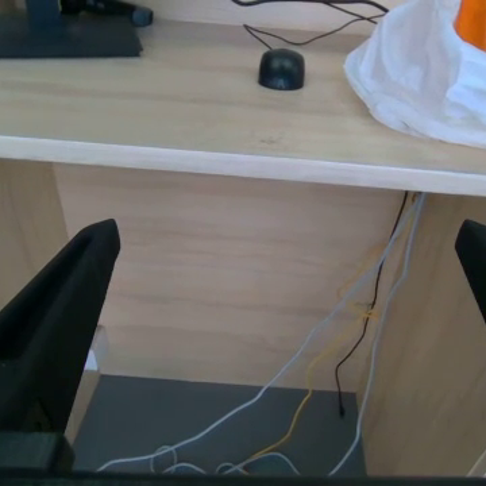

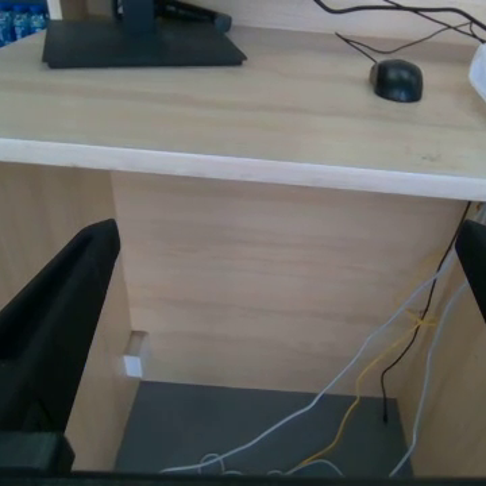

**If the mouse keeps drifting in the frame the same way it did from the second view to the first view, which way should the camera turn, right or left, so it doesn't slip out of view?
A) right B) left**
B

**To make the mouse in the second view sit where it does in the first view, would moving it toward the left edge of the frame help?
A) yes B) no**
A

